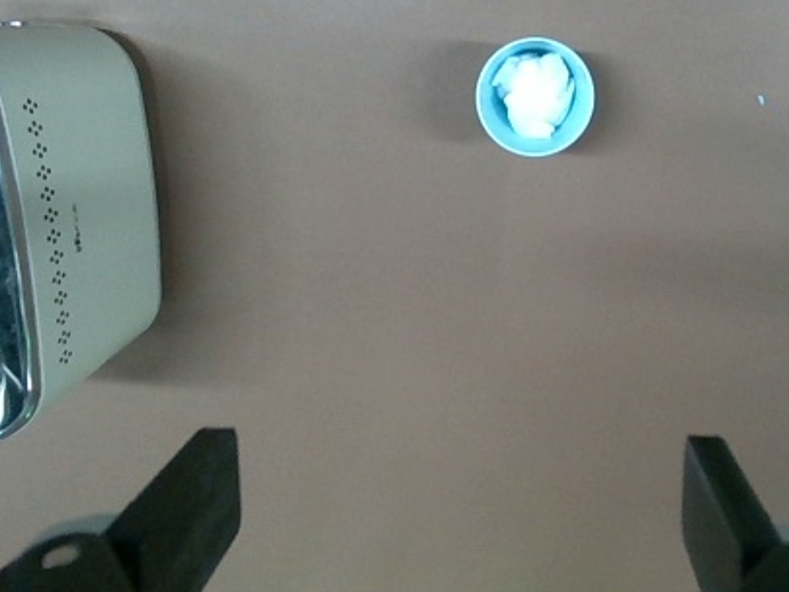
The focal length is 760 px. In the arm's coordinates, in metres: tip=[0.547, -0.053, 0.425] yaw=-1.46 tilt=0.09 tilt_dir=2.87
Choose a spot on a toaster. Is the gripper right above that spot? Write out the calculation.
Toaster: pixel (20, 245)
Where the gripper would land: (516, 173)
Offset right in the picture ≈ -0.281 m
Offset up in the picture ≈ -0.012 m
Picture right, in the arm's axes = (cos(yaw), sin(yaw)) = (cos(-1.46), sin(-1.46)) = (0.111, -0.994)
Picture up, in the arm's axes = (-sin(yaw), cos(yaw)) = (0.994, 0.111)
Move = offset right × picture right + offset up × picture up = -0.281 × (0.111, -0.994) + (-0.012) × (0.994, 0.111) = (-0.043, 0.278) m
Goal = tip + move = (0.547, -0.053) + (-0.043, 0.278) = (0.504, 0.225) m
Distance to move = √((-0.043)² + 0.278²) = 0.281 m
Lined up (within 0.02 m)? 0.281 ≥ 0.02, so no
